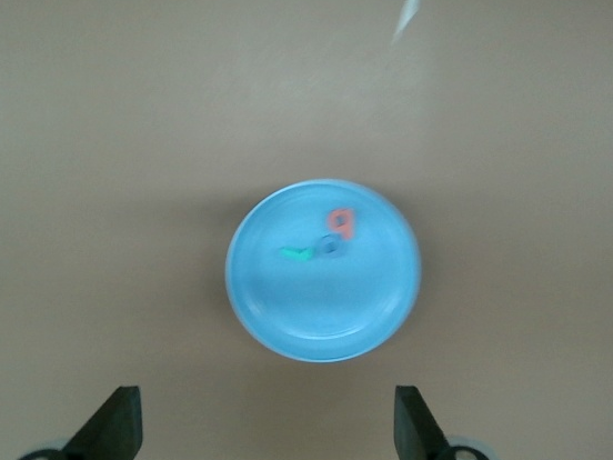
Looking through the camera, the spot at [203, 309] is about nineteen inches away.
Looking at the spot at [388, 458] and the spot at [314, 206], what sits nearer the lens is the spot at [314, 206].
The real-world distance between the spot at [388, 458] and the spot at [201, 430] is approximately nine inches.
